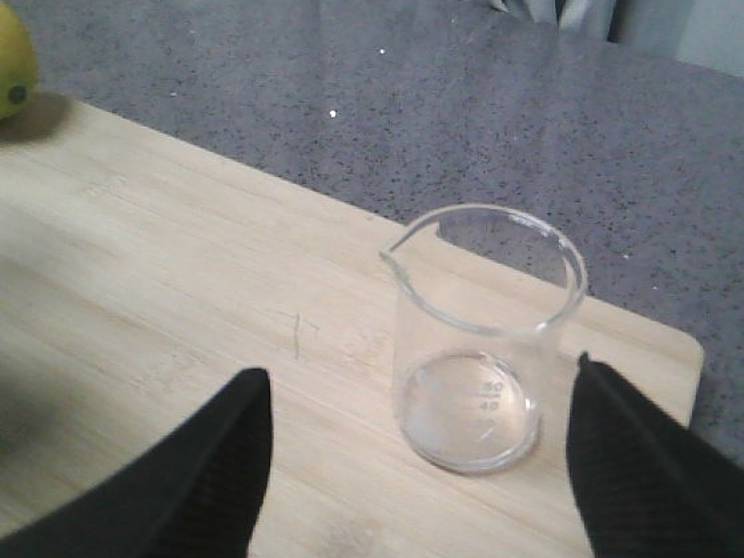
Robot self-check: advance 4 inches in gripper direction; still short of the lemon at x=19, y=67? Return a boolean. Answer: True
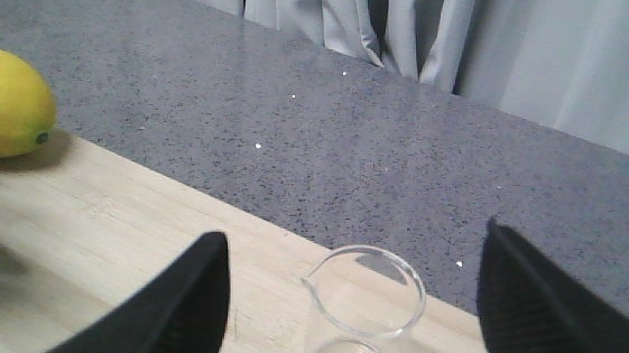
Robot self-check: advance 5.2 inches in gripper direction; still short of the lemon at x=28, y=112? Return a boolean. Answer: True
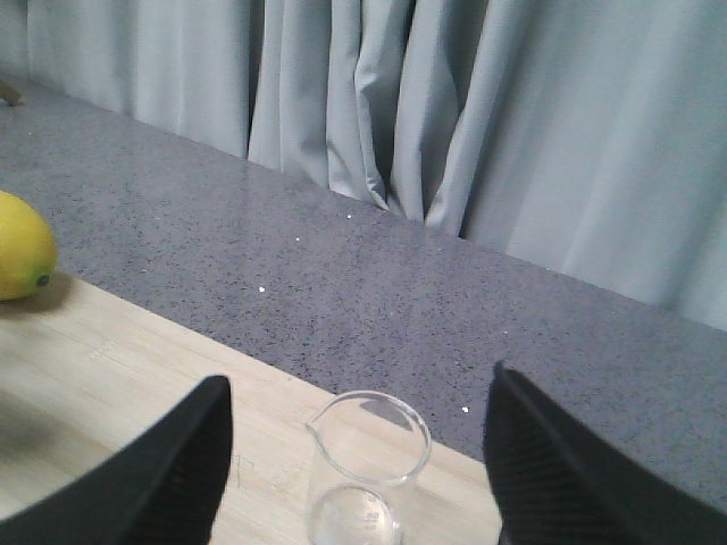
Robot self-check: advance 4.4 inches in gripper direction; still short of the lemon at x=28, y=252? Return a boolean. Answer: True
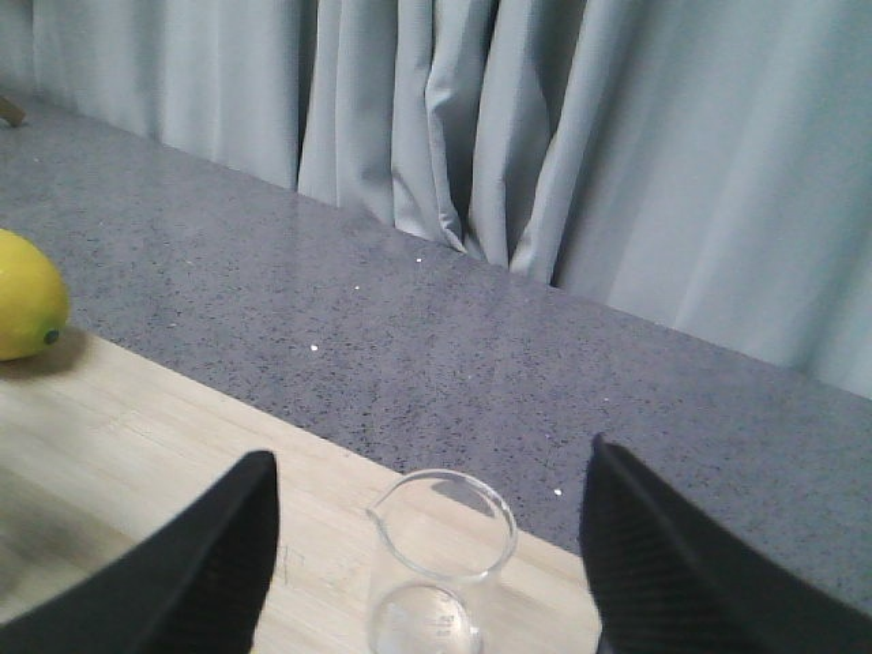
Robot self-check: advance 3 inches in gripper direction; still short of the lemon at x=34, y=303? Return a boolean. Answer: True
